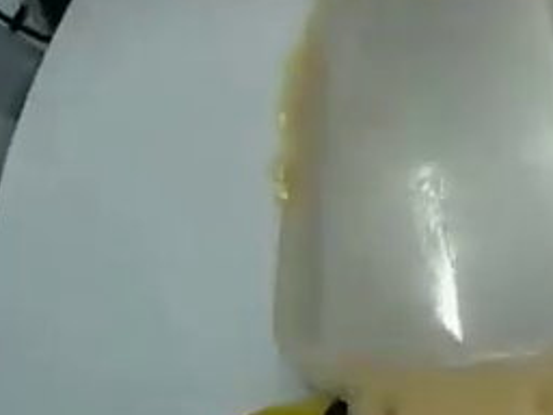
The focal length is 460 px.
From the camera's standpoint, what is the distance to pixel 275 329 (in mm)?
143

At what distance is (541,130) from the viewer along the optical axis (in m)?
0.134

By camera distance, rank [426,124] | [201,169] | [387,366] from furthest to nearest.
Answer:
[201,169] → [426,124] → [387,366]

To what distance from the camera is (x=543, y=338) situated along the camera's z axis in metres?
0.111

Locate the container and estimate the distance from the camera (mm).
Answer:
[452, 199], 136 mm

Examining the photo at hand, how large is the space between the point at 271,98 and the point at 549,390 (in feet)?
0.466

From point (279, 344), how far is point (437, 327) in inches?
1.94

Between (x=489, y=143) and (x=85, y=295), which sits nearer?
(x=489, y=143)

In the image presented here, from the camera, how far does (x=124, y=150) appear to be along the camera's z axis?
198mm

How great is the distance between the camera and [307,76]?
175 mm

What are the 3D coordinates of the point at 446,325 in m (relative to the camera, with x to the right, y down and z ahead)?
(0.048, 0.035, 0.123)

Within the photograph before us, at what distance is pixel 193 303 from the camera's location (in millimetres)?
157

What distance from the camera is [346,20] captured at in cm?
18.1

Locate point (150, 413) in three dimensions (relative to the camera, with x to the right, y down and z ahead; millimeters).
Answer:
(-51, 70, 149)

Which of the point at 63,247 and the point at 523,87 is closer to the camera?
the point at 523,87

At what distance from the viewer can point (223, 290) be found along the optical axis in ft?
0.507

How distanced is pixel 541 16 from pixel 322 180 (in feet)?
0.365

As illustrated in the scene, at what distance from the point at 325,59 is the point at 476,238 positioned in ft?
0.305
